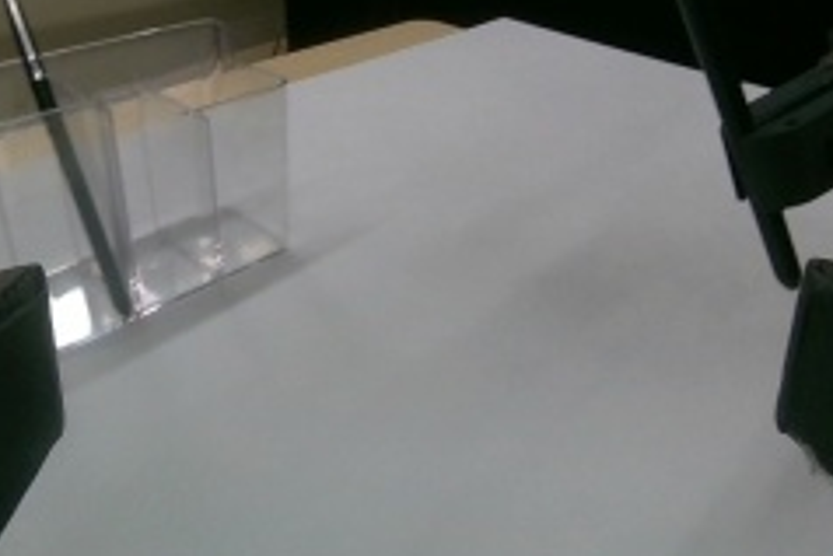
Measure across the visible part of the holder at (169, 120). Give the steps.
Physical size ≈ 11.3 cm
Opposite edges: (98, 44), (167, 301)
Size in the image = √((167 − 98)² + (301 − 44)²) = 266 px
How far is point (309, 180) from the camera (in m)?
0.432
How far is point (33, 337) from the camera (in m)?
0.083
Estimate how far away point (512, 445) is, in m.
0.266
